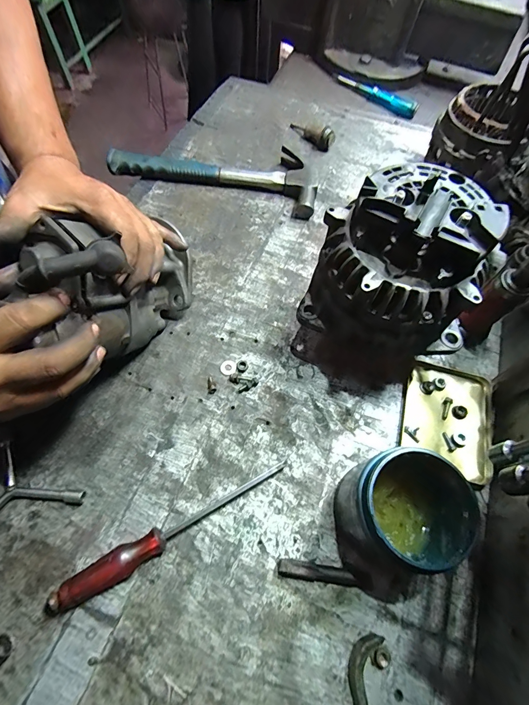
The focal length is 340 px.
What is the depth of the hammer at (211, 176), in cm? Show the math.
Opposite edges: (110, 149), (315, 197)
Physical size across the line of sight ≈ 34.0 cm
Size in the image = √((315 − 110)² + (197 − 149)²) = 211 px
Distance from the camera = focal length × physical size / size in the image = 340 × 34.0 / 211 = 54.8 cm
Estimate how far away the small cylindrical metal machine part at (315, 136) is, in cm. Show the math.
Opposite edges: (290, 123), (327, 151)
Physical size across the line of sight ≈ 8.3 cm
Size in the image = √((327 − 290)² + (151 − 123)²) = 46 px
Distance from the camera = focal length × physical size / size in the image = 340 × 8.3 / 46 = 61.3 cm
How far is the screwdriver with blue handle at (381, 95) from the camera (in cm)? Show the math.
Opposite edges: (335, 78), (415, 113)
Physical size across the line of sight ≈ 18.8 cm
Size in the image = √((415 − 335)² + (113 − 78)²) = 87 px
Distance from the camera = focal length × physical size / size in the image = 340 × 18.8 / 87 = 73.5 cm
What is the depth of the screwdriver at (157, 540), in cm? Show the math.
Opposite edges: (52, 614), (280, 463)
Physical size across the line of sight ≈ 25.9 cm
Size in the image = √((280 − 52)² + (614 − 463)²) = 273 px
Distance from the camera = focal length × physical size / size in the image = 340 × 25.9 / 273 = 32.3 cm
